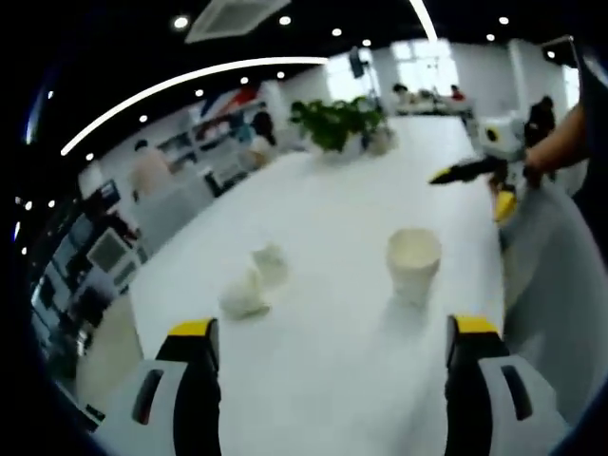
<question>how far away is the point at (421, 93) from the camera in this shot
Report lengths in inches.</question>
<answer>115.3 in</answer>
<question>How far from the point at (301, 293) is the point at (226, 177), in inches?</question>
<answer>108.6 in</answer>
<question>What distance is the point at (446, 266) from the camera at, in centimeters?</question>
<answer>30.6 cm</answer>
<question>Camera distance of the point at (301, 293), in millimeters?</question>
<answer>358 mm</answer>
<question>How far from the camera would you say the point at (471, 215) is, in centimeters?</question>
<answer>38.1 cm</answer>
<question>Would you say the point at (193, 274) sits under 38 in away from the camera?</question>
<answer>yes</answer>
